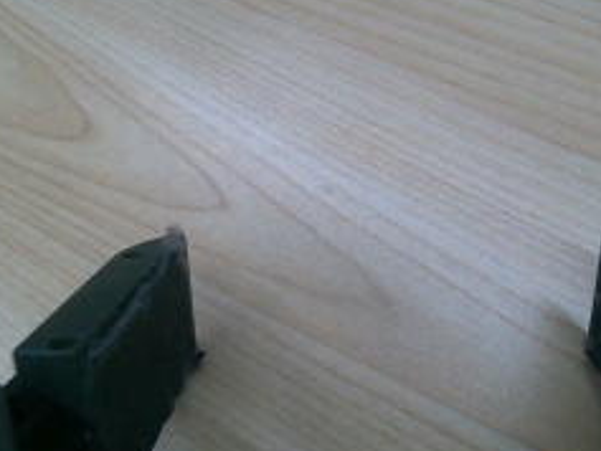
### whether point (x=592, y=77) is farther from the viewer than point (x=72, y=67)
no

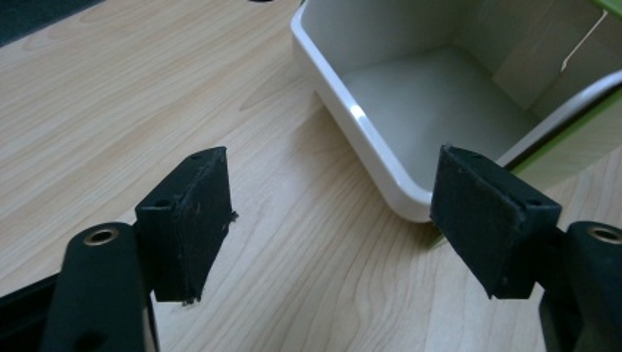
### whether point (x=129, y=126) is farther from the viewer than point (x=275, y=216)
yes

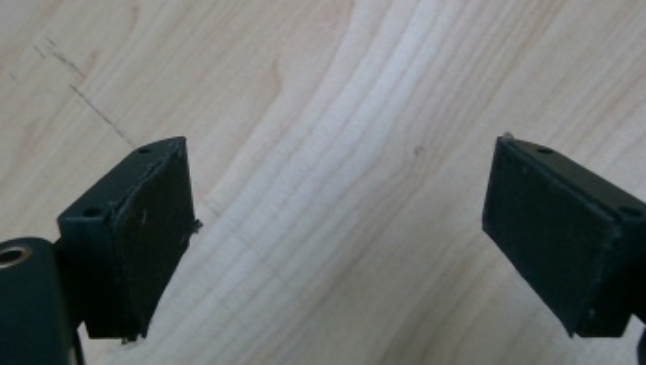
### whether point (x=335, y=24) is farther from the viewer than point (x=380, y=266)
yes

